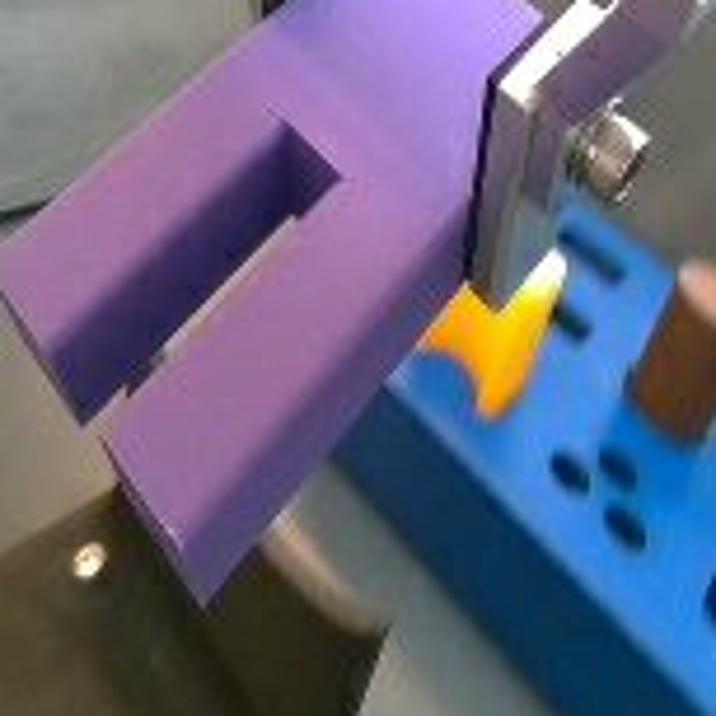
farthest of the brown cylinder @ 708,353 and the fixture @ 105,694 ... brown cylinder
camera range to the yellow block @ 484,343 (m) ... 0.317
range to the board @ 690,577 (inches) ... 11.4
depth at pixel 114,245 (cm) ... 12.3
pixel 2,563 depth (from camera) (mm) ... 259
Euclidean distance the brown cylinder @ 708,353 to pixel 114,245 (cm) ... 27.9
